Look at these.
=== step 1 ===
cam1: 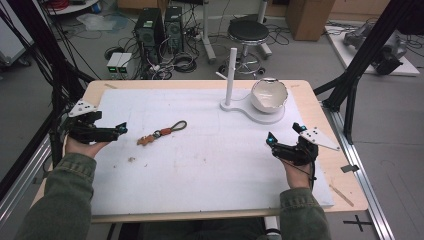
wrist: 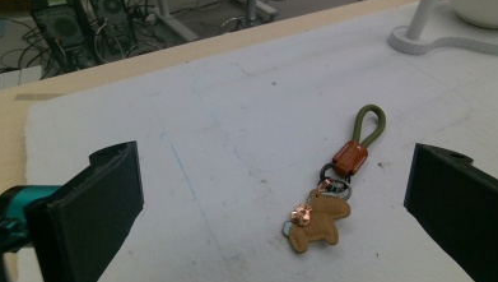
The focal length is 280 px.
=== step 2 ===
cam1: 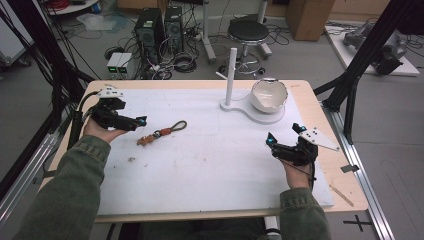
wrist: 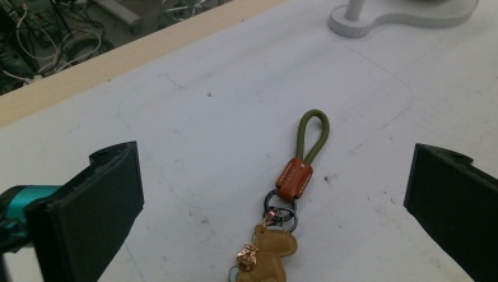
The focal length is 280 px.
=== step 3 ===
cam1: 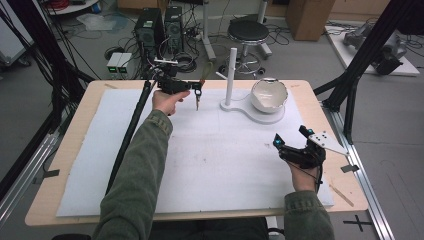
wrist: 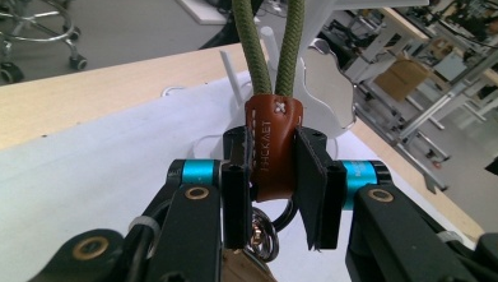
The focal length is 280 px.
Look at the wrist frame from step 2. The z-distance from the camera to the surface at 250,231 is 23 centimeters.
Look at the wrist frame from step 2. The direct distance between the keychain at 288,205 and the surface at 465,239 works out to 17 centimeters.
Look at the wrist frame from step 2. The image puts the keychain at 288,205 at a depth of 24 centimeters.
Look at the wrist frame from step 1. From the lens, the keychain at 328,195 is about 23 centimeters away.
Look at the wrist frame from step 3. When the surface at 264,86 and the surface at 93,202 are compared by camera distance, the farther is the surface at 93,202.
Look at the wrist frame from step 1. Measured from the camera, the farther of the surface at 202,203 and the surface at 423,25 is the surface at 423,25.
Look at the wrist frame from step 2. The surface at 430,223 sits 8 centimeters from the camera.
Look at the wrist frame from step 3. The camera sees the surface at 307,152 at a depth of 8 centimeters.
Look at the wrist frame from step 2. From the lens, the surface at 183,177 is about 25 centimeters away.
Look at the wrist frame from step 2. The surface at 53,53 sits 129 centimeters from the camera.
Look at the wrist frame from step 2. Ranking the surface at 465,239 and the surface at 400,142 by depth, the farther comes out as the surface at 400,142.
